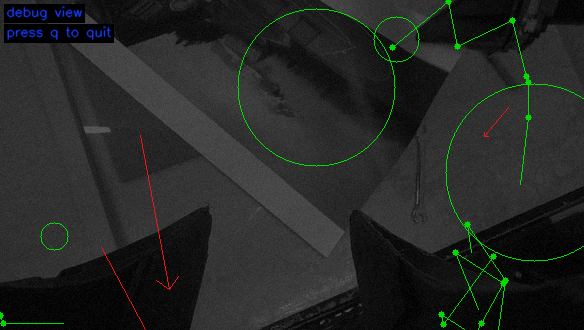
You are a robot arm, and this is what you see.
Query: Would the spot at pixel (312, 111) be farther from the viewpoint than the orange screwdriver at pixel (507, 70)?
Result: No
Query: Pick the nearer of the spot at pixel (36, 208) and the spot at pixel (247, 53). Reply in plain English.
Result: When the spot at pixel (36, 208) and the spot at pixel (247, 53) are compared by distance to the camera, the closer is the spot at pixel (36, 208).
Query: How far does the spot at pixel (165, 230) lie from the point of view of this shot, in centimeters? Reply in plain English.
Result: The camera is separated from the spot at pixel (165, 230) by 11.0 centimeters.
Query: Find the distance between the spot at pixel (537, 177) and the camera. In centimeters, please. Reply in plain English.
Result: The spot at pixel (537, 177) lies at roughly 45.4 centimeters from the camera.
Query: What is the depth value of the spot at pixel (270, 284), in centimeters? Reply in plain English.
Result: In camera coordinates, the spot at pixel (270, 284) has a depth of 31.9 centimeters.
